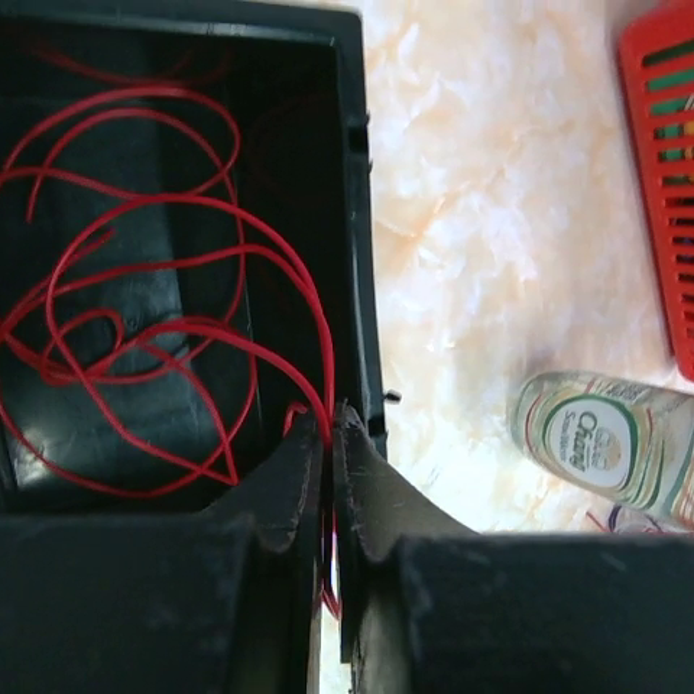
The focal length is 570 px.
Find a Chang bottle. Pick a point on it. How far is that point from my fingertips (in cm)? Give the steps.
Where the fingertips would meet: at (329, 420), depth ≈ 14.9 cm
Chang bottle: at (691, 461), depth ≈ 25.1 cm
Ahead = object depth - fingertip depth = 25.1 - 14.9 = 10.2 cm
Right of the fingertips ≈ 16.3 cm
Down from the fingertips ≈ 3.2 cm
Total distance = √(ahead² + right² + down²) = √(10.2² + 16.3² + 3.2²) = 19.5 cm
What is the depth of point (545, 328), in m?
0.345
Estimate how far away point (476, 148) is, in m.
0.292
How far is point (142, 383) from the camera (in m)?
0.218
